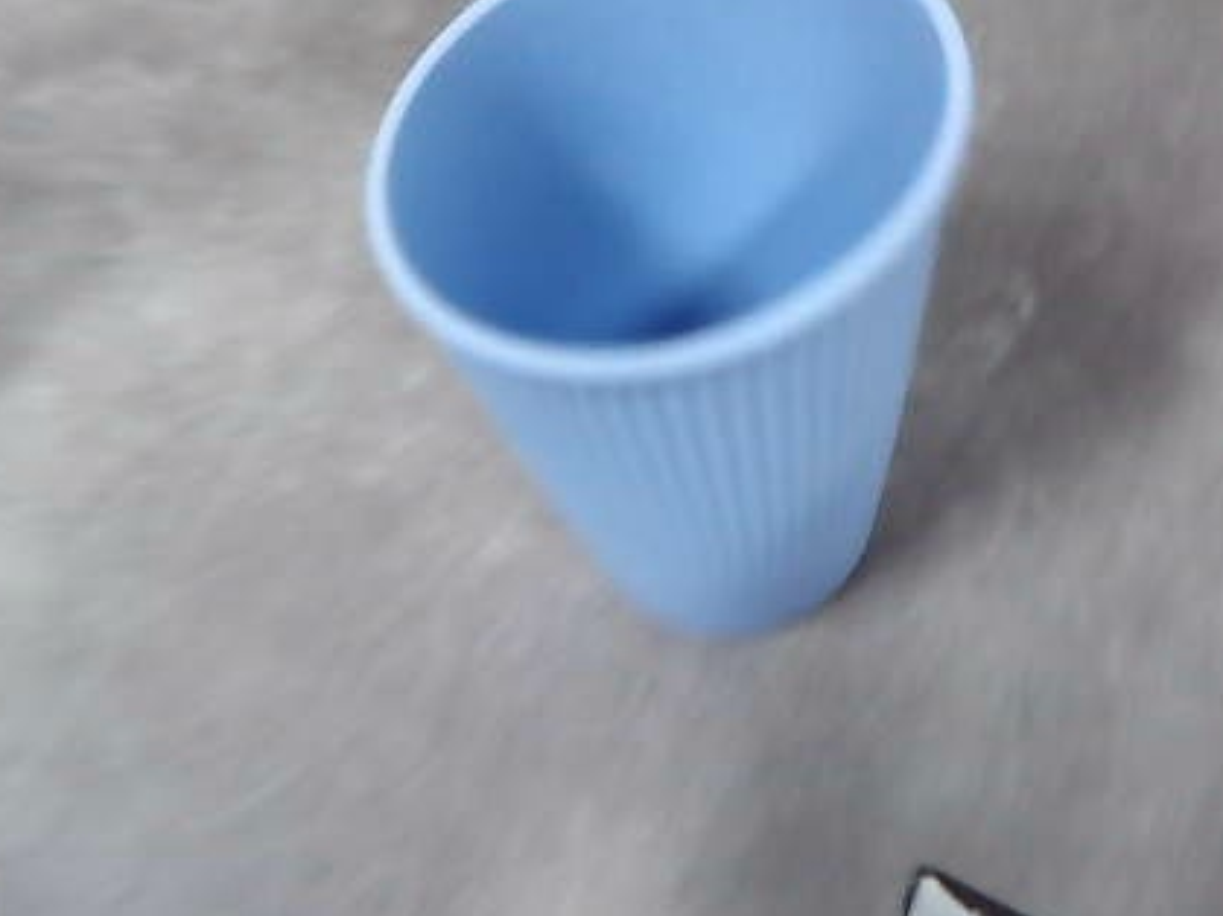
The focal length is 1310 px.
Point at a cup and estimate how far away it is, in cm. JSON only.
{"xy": [664, 173], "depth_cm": 22.9}
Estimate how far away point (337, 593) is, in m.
0.294
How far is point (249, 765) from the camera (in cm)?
28.1
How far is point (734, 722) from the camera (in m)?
0.253
